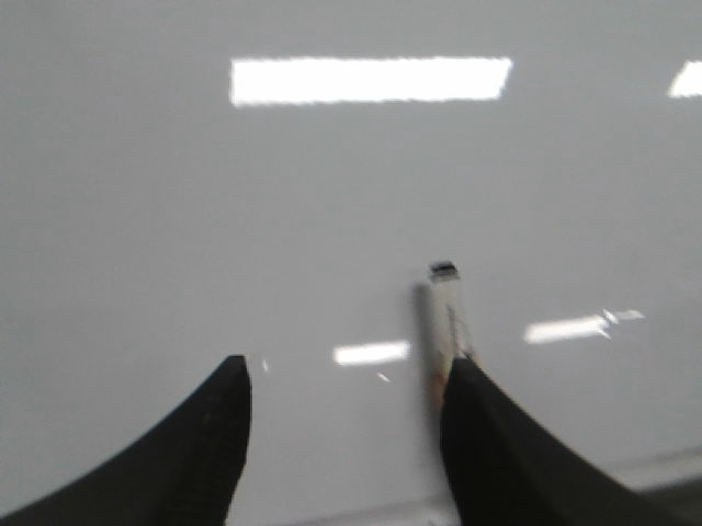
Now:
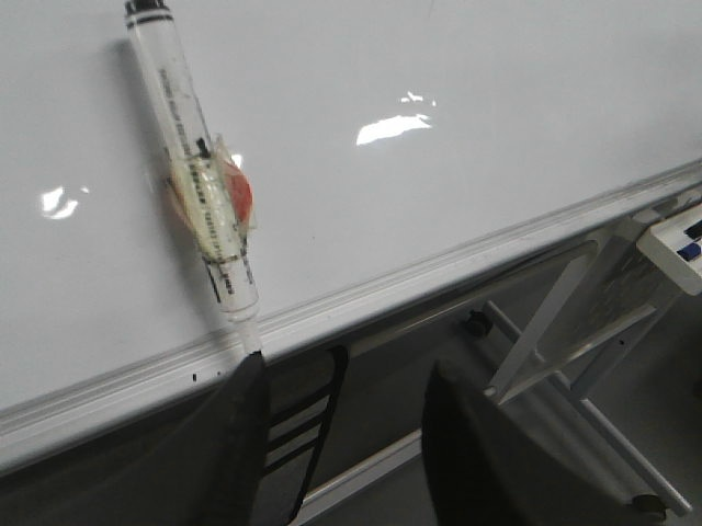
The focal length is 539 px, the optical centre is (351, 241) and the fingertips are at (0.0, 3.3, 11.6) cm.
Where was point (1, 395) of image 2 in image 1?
[332, 503]
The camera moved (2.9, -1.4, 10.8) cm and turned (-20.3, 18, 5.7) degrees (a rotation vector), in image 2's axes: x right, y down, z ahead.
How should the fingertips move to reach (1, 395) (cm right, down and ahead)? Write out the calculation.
Same point in image 1: (332, 503)
Lens distortion: small
Corrected for the turn = (332, 503) rotated by (20.3, -18, -5.7) degrees = (181, 309)
Shift in x = 181 − 1 = 180 px
Pixels from centre = 181 − 351 = -170 px
Depth = (focal length × move right − pixels from centre × move ahead) / shift = (539 × 2.9 − (-170) × 10.8) / 180 = (1563.1 − (-1836)) / 180 = 3399.1 / 180 = 18.9 cm
Right of the camera ≈ -12.1 cm
Down from the camera ≈ 5.3 cm
Offset = (right, down, depth) − fingertips = (-12.1, 5.3, 18.9) − (0.0, 3.3, 11.6) = (-12.1, 2.0, 7.3) cm
Between the fingers? no
